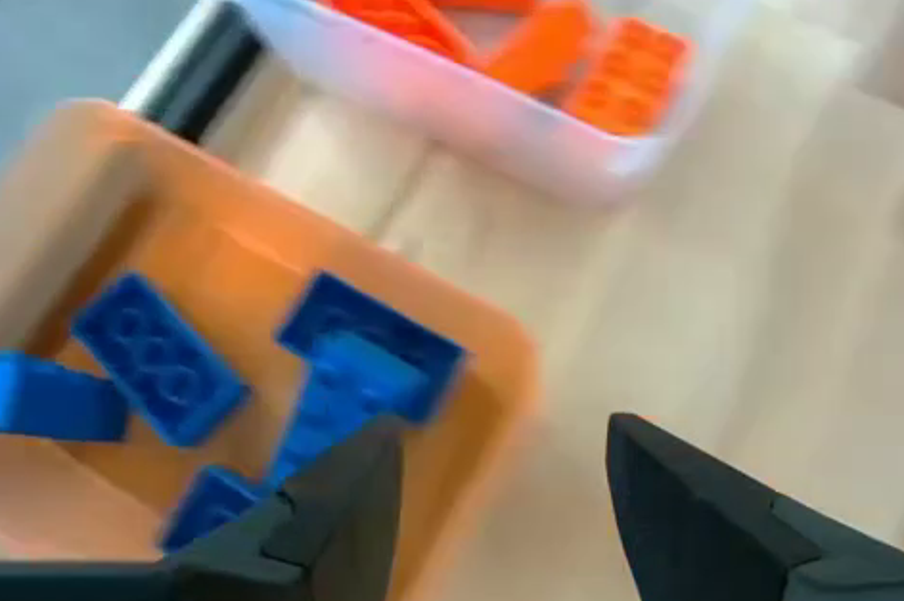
[request] If you start at the blue studded plastic brick located at [221, 494] and move toward the orange bin located at [112, 203] in the picture, do you go down or up?
A) down B) up
[reply] B)
[request] Is the blue block located at [182, 387] narrower than 50 mm or not?
A) Yes B) No
[reply] A)
[request] Considering the location of the blue block located at [182, 387], what displacement along the camera's left/right, up/down and forward/back would the blue studded plastic brick located at [221, 494] need to reach it?
A) 18 mm left, 36 mm down and 10 mm forward B) 18 mm left, 36 mm up and 10 mm forward
[reply] B)
